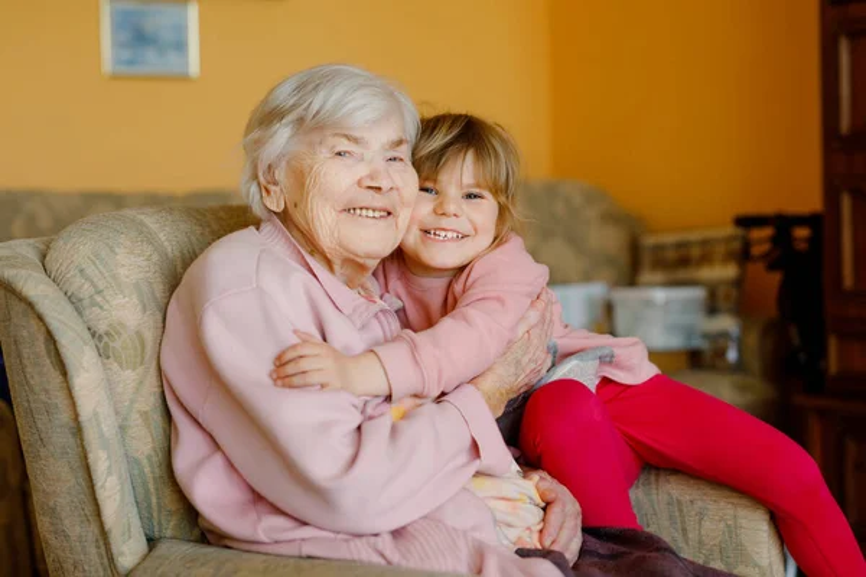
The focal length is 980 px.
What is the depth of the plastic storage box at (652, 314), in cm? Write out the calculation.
Edge pixels: (611, 314), (706, 314)
Actual span ≈ 32.4 cm
Apparent span = 706 - 611 = 95 px
Depth = focal length · actual span / apparent span = 980 · 32.4 / 95 = 334.2 cm
